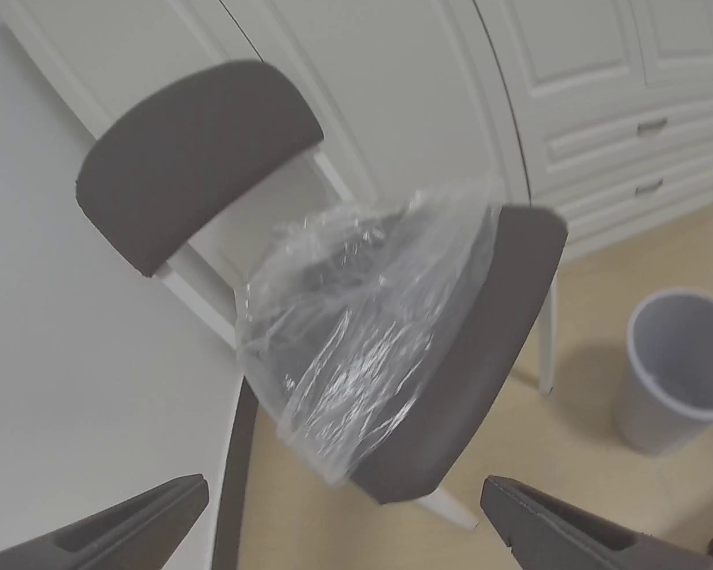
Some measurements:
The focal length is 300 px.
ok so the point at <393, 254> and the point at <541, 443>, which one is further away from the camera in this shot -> the point at <541, 443>
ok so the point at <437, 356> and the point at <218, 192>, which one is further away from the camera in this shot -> the point at <218, 192>
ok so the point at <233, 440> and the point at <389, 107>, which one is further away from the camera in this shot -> the point at <233, 440>
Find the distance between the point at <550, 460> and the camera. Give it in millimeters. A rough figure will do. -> 458 mm
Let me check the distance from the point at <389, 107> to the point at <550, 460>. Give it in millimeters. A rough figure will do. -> 756 mm
